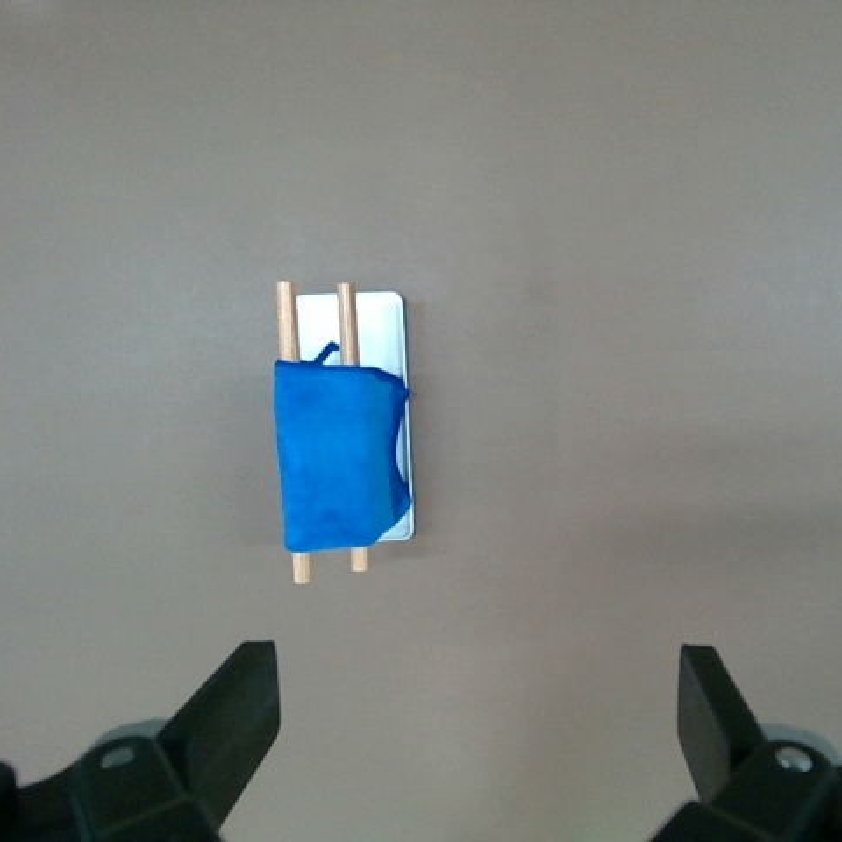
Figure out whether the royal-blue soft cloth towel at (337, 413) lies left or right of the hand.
left
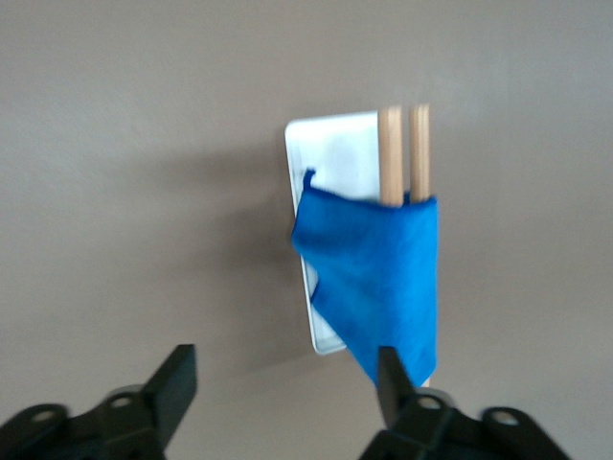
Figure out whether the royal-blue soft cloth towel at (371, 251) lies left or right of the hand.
right
